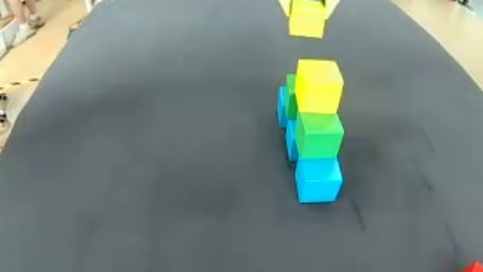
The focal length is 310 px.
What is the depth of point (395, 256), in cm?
22.3
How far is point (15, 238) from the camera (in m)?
0.22
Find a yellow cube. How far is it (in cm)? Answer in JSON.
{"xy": [319, 82], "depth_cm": 21.4}
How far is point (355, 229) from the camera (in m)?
0.24
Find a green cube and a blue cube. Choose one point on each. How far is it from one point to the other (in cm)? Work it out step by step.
Green cube: at (319, 132), depth ~ 22.4 cm
Blue cube: at (319, 178), depth ~ 23.5 cm
Difference across the image ~ 3.4 cm
Depth difference = 23.5 - 22.4 = 1.1 cm
Distance = sqrt(difference across the image**2 + depth difference**2) = sqrt(3.4**2 + 1.1**2) = 3.6 cm
